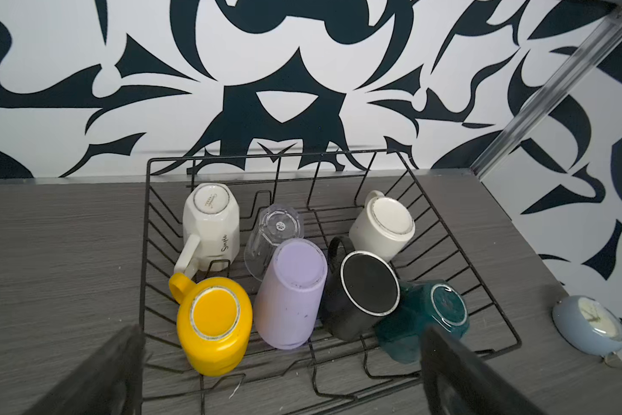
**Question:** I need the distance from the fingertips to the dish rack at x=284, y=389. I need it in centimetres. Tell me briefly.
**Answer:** roughly 35.1 cm

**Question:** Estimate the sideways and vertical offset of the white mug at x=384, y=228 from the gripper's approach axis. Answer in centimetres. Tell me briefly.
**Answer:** Go 16.8 cm right and 17.6 cm down.

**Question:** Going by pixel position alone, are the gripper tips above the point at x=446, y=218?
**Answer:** No.

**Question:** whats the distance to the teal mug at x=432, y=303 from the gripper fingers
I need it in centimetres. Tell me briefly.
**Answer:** It measures 32.6 cm.

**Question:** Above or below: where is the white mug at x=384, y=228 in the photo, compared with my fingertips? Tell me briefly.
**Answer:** The white mug at x=384, y=228 appears above the fingertips in the photo.

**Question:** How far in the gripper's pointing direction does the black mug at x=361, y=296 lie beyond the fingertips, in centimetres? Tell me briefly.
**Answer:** Approx. 19.0 cm.

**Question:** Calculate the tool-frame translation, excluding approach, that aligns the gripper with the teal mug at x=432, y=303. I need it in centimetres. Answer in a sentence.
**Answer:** It's 18.8 cm right and 19.3 cm down in the gripper's frame.

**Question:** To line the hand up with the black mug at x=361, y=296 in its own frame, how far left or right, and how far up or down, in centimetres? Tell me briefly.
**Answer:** Shift 10.3 cm right and 18.8 cm down.

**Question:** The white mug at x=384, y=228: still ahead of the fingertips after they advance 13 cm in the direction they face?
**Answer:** Yes

